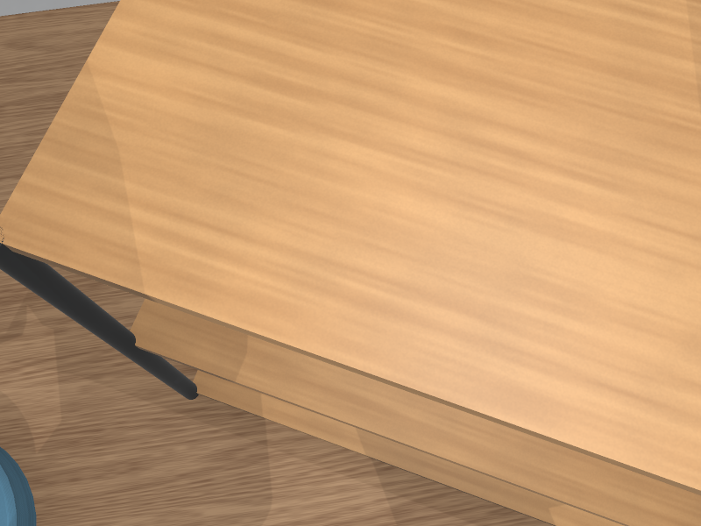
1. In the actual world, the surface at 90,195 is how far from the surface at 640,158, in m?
around 0.172 m
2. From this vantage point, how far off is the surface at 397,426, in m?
around 0.336 m
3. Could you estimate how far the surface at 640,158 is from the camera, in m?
around 0.229 m
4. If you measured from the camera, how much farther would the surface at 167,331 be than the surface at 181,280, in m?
around 0.135 m
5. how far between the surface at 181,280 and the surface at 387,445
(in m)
around 0.280 m
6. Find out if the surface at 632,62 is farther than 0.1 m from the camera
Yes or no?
yes
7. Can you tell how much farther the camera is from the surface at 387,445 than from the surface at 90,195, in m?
around 0.237 m
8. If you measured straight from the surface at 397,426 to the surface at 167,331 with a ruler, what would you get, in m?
around 0.118 m
